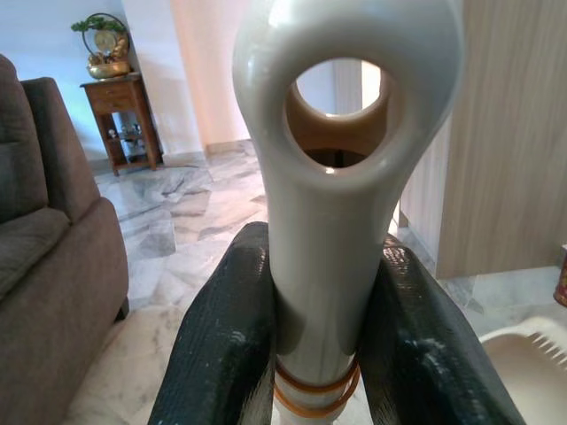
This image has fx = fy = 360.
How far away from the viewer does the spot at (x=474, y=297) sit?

approx. 112.9cm

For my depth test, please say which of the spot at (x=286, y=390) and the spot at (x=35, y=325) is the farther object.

the spot at (x=35, y=325)

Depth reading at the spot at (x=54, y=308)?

approx. 82.6cm

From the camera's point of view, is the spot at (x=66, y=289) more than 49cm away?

yes

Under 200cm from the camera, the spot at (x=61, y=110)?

yes

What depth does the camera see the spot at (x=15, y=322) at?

approx. 77.6cm

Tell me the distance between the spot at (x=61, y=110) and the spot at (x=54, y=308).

approx. 50.0cm

